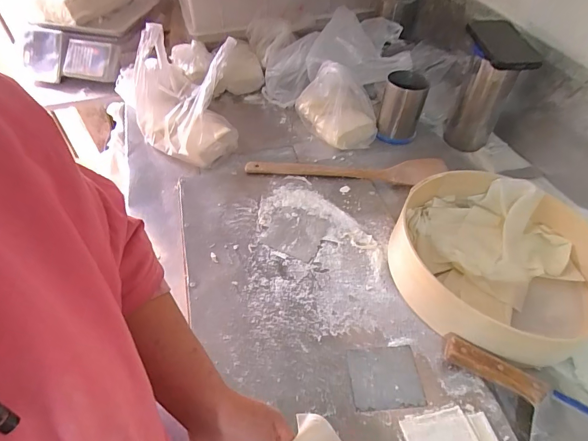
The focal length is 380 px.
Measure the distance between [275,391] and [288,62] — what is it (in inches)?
27.35

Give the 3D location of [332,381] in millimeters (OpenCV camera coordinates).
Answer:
(47, 196, 461)

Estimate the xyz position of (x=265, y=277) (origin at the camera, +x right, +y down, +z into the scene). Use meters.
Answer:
(-0.043, 0.085, 0.559)

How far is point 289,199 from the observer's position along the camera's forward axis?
667 mm

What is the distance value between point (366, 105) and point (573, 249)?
17.09 inches

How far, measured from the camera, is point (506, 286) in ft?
1.786

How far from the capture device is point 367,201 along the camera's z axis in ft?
2.211

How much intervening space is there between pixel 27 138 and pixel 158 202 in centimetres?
51.4

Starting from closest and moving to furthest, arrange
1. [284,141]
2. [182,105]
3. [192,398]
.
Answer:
[192,398] < [182,105] < [284,141]

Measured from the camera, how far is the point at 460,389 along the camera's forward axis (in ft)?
1.514

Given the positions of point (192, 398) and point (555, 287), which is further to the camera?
point (555, 287)

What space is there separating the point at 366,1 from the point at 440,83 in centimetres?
30.6

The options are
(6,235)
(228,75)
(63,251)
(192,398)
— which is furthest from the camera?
(228,75)

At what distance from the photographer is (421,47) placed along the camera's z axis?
2.921 feet

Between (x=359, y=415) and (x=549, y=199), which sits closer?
(x=359, y=415)

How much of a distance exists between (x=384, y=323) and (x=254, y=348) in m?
0.179

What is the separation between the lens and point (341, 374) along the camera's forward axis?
1.531 ft

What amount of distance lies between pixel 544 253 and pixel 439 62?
19.45 inches

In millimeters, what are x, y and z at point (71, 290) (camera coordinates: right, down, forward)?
(-121, 38, 200)

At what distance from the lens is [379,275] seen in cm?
57.0

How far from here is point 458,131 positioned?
0.832 m

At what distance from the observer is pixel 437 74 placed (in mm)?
888

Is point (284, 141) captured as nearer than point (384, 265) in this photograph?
No
